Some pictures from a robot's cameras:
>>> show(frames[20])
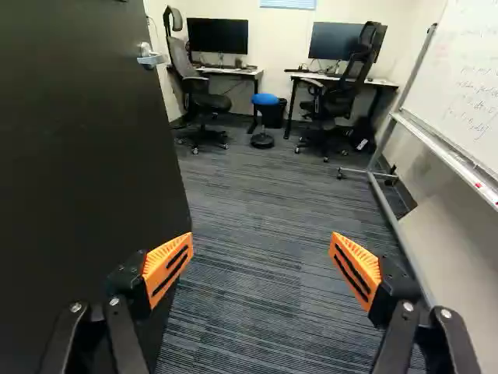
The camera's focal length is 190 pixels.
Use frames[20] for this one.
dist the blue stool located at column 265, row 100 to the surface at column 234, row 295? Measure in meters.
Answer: 1.90 meters
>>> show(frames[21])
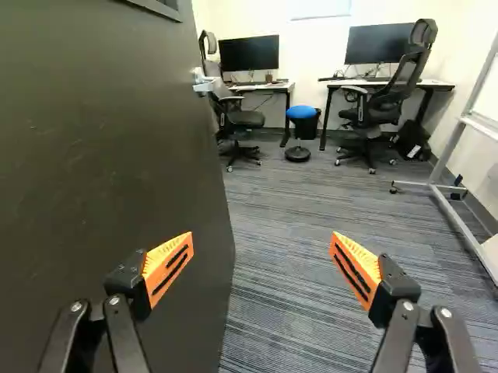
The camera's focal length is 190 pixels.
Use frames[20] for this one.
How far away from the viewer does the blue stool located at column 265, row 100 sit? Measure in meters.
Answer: 2.03 meters
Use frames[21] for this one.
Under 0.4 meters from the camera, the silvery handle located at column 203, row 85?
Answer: no
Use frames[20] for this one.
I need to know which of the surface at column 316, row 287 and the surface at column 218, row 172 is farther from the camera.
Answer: the surface at column 218, row 172
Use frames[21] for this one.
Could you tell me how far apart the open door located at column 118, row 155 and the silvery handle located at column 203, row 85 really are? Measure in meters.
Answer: 0.36 meters
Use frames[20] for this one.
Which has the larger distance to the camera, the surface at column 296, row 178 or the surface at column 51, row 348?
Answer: the surface at column 296, row 178
